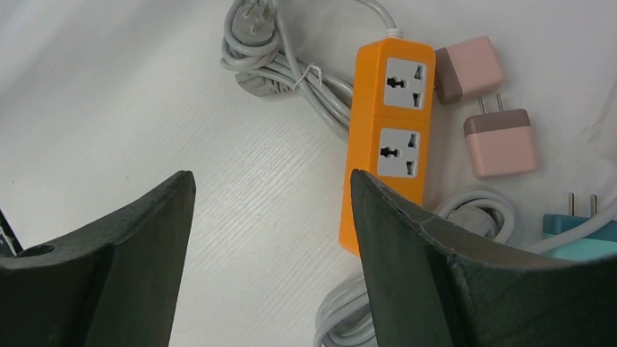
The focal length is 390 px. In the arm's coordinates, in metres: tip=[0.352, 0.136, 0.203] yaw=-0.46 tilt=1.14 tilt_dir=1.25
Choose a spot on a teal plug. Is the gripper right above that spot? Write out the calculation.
Teal plug: at (607, 241)
Spot straight below the gripper: (342, 203)
Error right in the picture: about 0.171 m
Error up in the picture: about -0.029 m
Picture right, in the arm's axes = (cos(yaw), sin(yaw)) = (cos(-0.46), sin(-0.46)) = (0.896, -0.444)
Picture up, in the arm's axes = (-sin(yaw), cos(yaw)) = (0.444, 0.896)
Move = error right * picture right + error up * picture up = 0.171 * (0.896, -0.444) + (-0.029) * (0.444, 0.896) = (0.140, -0.102) m
Goal = tip + move = (0.352, 0.136) + (0.140, -0.102) = (0.492, 0.034) m
Distance to move = sqrt(0.140^2 + (-0.102)^2) = 0.173 m
Lined up (within 0.02 m)? 0.173 >= 0.02, so no
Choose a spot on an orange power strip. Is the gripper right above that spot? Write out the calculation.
Orange power strip: at (394, 84)
Spot straight below the gripper: (342, 203)
Error right in the picture: about 0.049 m
Error up in the picture: about 0.078 m
Picture right, in the arm's axes = (cos(yaw), sin(yaw)) = (cos(-0.46), sin(-0.46)) = (0.896, -0.444)
Picture up, in the arm's axes = (-sin(yaw), cos(yaw)) = (0.444, 0.896)
Move = error right * picture right + error up * picture up = 0.049 * (0.896, -0.444) + 0.078 * (0.444, 0.896) = (0.079, 0.048) m
Goal = tip + move = (0.352, 0.136) + (0.079, 0.048) = (0.431, 0.184) m
Distance to move = sqrt(0.079^2 + 0.048^2) = 0.092 m
Lined up (within 0.02 m)? 0.092 >= 0.02, so no
